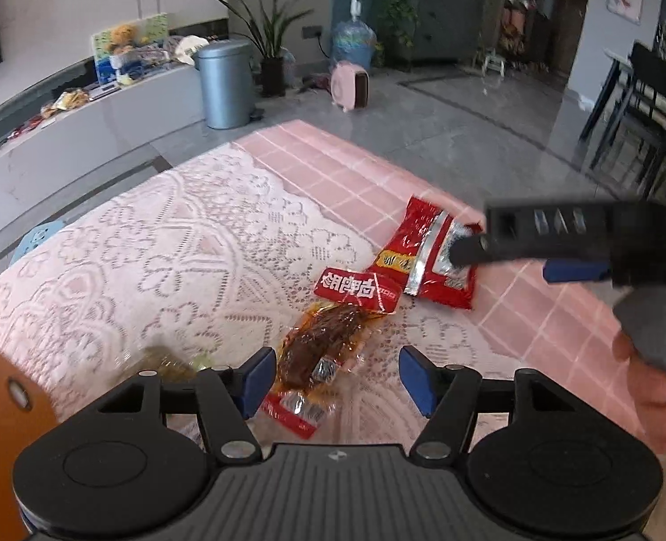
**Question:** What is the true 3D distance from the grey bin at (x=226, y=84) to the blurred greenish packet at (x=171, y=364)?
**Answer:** approximately 138.7 cm

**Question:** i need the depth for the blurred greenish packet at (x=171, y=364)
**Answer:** approximately 17.9 cm

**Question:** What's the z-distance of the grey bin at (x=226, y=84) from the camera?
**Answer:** approximately 121.2 cm

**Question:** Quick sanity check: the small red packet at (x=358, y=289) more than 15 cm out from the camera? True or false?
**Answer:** true

